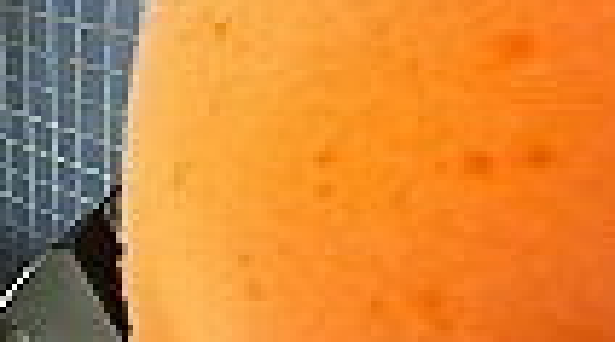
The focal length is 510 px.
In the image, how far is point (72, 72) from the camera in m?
0.690

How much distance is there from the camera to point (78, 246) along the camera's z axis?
1.313ft

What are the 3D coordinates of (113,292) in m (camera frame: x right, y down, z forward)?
(-0.163, 0.102, 0.403)

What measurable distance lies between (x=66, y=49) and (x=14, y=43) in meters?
0.108

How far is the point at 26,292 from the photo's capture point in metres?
0.429

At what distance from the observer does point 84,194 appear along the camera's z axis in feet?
2.439

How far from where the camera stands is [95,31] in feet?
2.153

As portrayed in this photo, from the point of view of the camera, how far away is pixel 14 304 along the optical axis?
440 millimetres

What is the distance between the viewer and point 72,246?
1.307ft

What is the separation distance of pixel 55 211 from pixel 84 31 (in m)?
0.300

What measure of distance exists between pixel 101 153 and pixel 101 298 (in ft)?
1.196

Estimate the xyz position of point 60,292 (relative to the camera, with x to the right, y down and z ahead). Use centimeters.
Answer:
(-21.1, 10.4, 40.6)

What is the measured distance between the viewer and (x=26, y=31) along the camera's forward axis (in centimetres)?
70.4

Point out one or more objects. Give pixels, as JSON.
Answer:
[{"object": "orange sponge", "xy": [420, 176]}]
